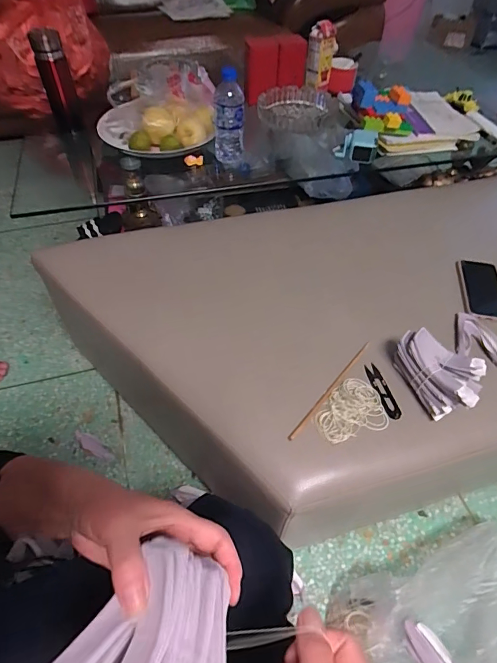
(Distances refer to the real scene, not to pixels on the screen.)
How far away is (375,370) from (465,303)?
0.25m

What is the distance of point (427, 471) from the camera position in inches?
23.46

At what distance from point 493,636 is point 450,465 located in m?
0.36

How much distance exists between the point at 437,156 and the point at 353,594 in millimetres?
1078

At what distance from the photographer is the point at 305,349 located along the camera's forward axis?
3.607 feet

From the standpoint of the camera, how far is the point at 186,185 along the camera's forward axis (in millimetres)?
1103

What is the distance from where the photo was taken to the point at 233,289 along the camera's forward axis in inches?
41.39

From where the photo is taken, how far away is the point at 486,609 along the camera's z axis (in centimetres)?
73.2

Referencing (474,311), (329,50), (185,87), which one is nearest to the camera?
(474,311)

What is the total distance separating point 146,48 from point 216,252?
1.14 meters

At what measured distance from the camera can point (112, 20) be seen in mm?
1569

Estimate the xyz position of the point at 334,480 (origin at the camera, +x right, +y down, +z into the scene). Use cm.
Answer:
(12.5, 21.5, 58.9)

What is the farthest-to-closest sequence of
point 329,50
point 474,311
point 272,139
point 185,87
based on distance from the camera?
point 272,139 > point 329,50 > point 185,87 > point 474,311

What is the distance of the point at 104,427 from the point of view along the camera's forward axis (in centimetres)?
99.1

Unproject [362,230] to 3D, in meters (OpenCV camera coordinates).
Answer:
(0.285, -0.252, 1.014)

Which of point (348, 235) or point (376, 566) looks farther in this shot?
point (348, 235)

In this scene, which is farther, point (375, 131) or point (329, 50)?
point (329, 50)

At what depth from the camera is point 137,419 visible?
3.290 ft

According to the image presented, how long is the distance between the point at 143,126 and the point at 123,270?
1.096ft

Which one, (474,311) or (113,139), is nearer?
(474,311)

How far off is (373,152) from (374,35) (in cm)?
127.3

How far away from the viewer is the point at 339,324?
3.563 ft

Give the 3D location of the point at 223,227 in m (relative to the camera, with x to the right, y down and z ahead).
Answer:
(-0.060, -0.249, 0.972)
